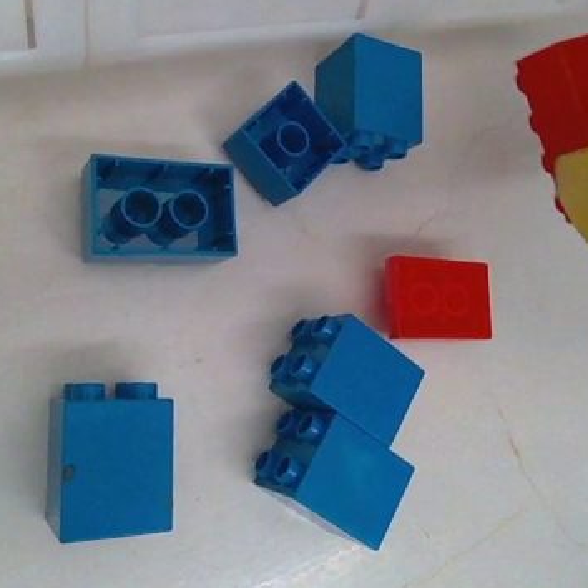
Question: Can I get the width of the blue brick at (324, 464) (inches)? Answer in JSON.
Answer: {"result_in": 1.2}

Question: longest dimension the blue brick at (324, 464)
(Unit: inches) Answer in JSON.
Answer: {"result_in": 1.9}

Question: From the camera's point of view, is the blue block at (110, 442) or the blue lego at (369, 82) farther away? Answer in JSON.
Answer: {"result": "blue lego"}

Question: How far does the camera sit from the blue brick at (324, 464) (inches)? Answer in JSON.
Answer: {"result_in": 8.5}

